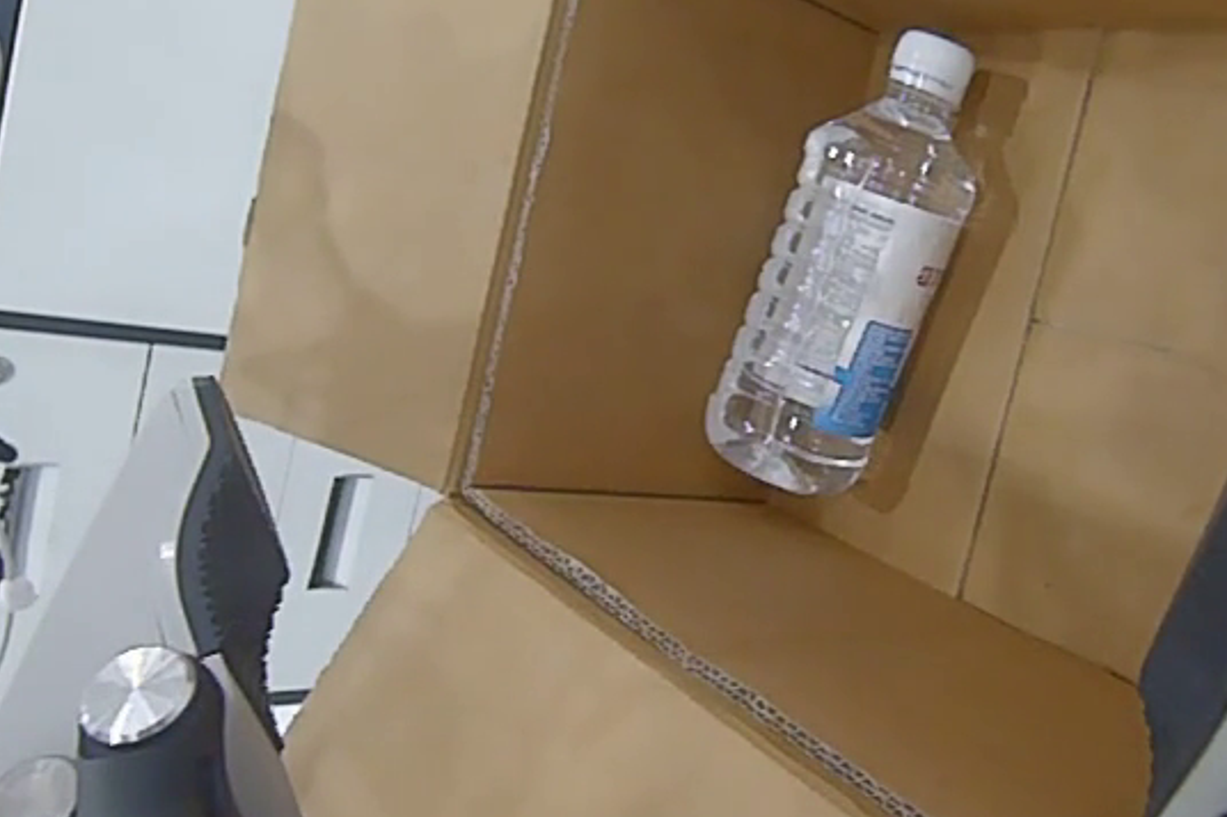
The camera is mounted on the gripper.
- How about the bottle at <877, 211>, does it exceed 1.9 inches across? Write 1 for yes and 0 for no.
- 1
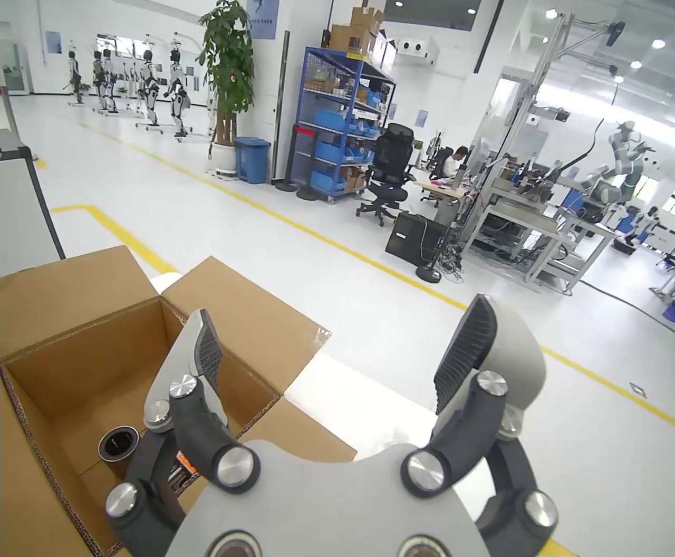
- How about the brown cardboard box at <355, 39>, does it exceed 7 inches across? Write 1 for yes and 0 for no.
- 1
